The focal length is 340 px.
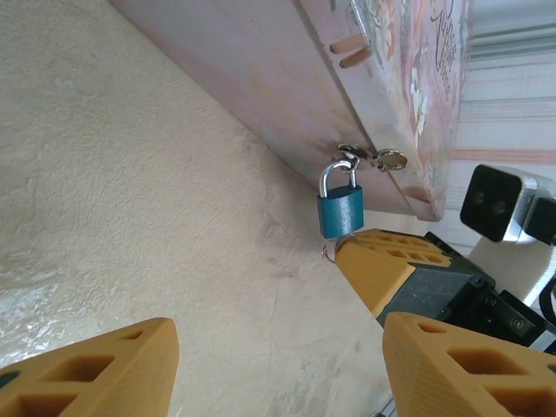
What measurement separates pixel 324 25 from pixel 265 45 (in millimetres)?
25

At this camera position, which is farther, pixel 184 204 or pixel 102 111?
pixel 184 204

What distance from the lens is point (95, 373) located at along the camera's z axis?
0.072 m

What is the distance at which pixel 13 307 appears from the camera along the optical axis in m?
0.106

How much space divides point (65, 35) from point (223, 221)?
0.105 meters

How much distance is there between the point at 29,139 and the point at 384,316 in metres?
0.177

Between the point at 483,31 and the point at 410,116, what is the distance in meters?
0.783

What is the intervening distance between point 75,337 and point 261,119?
0.407ft

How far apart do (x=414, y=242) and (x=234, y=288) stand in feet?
0.387

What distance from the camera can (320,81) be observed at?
0.125 m

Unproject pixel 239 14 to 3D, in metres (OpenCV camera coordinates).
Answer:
(-0.011, -0.061, 0.106)

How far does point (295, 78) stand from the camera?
0.422 ft

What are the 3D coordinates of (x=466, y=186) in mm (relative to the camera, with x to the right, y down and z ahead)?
(408, -42, 712)

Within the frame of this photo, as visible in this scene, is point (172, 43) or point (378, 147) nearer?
point (172, 43)

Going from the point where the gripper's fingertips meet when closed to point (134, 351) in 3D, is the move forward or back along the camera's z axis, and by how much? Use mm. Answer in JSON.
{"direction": "back", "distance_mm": 22}

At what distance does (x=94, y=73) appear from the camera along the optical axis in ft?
0.385

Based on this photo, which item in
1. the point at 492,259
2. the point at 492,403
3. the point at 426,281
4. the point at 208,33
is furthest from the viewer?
the point at 492,259

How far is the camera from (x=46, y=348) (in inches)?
4.53

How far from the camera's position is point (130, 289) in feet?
0.458

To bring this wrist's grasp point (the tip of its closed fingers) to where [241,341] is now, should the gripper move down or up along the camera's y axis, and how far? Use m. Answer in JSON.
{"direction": "down", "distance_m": 0.049}

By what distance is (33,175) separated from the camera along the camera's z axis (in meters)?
0.106

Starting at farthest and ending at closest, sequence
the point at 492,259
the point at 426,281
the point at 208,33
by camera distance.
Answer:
the point at 492,259 → the point at 426,281 → the point at 208,33

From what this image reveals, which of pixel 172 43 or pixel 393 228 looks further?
pixel 393 228

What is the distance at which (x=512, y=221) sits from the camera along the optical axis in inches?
7.48

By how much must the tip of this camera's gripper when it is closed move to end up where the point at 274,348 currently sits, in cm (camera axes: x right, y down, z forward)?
(0.0, 6.7, 14.7)

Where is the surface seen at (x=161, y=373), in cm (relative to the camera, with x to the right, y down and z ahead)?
(-2.8, 4.1, 8.3)

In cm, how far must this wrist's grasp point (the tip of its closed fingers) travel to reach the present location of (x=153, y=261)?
7.7
